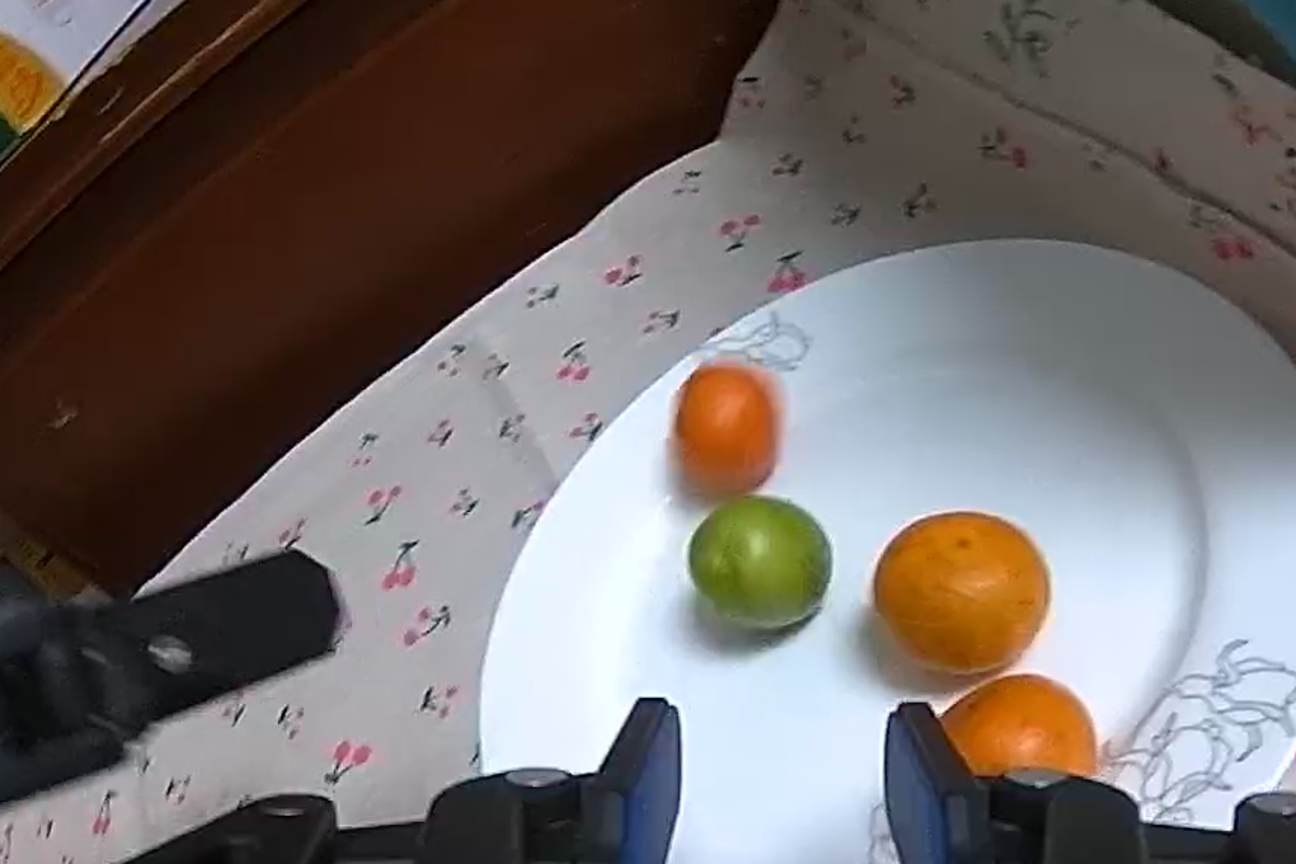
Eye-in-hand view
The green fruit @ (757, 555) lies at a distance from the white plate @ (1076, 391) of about 8.6 centimetres.
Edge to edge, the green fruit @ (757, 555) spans 3.2 centimetres.
